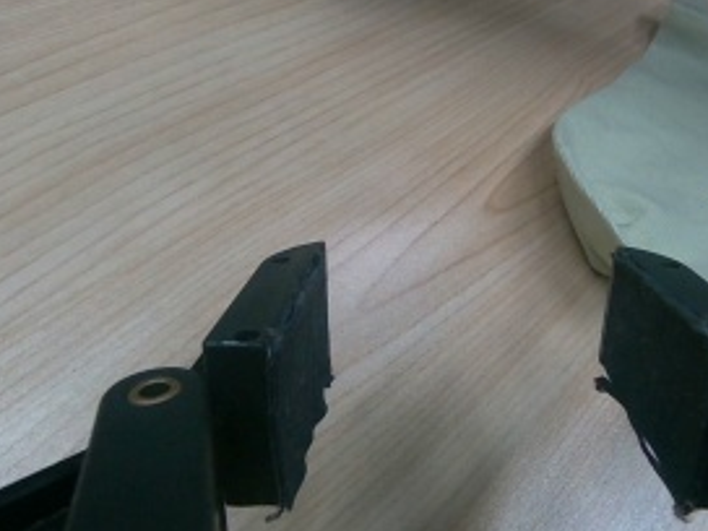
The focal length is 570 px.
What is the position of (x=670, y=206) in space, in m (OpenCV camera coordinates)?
(0.097, -0.018, 0.164)

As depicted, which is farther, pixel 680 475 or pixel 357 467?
pixel 357 467

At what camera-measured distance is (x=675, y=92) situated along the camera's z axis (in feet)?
0.663

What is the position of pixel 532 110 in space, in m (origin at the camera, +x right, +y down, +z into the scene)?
(0.061, -0.053, 0.188)

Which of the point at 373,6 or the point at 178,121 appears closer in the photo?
the point at 178,121

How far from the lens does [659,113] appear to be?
7.64 inches

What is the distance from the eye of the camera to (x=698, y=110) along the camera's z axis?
7.73 inches

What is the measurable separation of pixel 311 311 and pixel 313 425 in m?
0.018

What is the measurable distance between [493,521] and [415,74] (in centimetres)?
14.3

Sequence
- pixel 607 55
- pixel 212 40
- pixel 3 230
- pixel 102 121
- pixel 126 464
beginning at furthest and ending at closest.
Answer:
pixel 607 55 > pixel 212 40 > pixel 102 121 > pixel 3 230 > pixel 126 464

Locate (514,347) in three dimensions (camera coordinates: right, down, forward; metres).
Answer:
(0.039, 0.020, 0.134)

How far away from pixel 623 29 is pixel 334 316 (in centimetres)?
18.5

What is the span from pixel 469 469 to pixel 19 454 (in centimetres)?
8.7

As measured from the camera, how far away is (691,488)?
7.1 cm

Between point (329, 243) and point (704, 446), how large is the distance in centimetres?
9.9

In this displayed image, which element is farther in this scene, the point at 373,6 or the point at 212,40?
the point at 373,6

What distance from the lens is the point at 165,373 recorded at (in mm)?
73

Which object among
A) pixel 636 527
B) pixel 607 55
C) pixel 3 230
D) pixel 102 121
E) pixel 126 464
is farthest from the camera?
pixel 607 55

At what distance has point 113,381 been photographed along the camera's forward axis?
0.401ft

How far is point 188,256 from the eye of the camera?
0.465ft

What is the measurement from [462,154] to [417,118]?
2.0 centimetres

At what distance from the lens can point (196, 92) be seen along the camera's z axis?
0.579ft

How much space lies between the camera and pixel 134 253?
0.141 m
